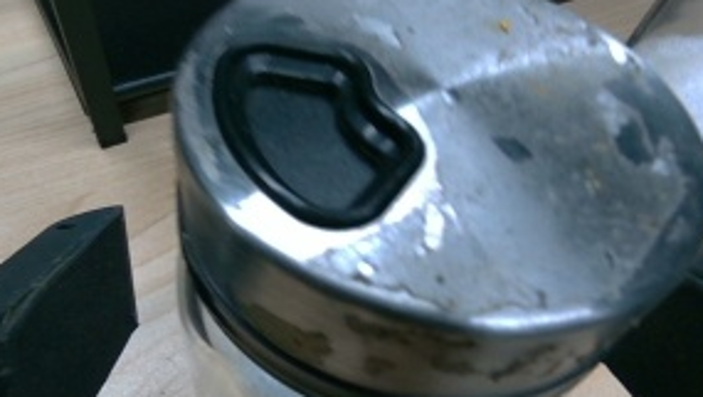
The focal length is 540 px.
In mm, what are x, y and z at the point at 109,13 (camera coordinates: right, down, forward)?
(-87, -66, 189)

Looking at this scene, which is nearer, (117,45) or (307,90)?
(307,90)

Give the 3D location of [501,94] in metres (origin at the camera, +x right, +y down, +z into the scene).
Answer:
(0.012, -0.009, 0.046)

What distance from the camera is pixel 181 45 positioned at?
0.592 ft

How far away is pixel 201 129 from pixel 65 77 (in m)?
0.18

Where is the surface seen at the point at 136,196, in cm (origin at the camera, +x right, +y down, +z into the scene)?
(-6.2, -0.1, 15.0)

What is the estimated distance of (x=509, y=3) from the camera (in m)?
0.05

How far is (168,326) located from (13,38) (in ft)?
0.47

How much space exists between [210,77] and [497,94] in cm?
2.3

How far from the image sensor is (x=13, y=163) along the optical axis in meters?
0.15

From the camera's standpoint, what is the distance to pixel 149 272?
0.13m

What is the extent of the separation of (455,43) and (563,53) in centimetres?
1.2

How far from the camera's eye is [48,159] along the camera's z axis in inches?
6.11

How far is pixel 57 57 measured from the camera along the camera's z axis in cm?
19.0

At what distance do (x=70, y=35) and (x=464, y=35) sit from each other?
120 millimetres

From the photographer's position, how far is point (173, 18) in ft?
0.63

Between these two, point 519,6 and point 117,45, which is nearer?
point 519,6

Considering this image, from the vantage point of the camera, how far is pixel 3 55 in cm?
18.8

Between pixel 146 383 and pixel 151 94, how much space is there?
0.09 m

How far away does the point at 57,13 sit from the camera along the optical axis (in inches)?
5.02
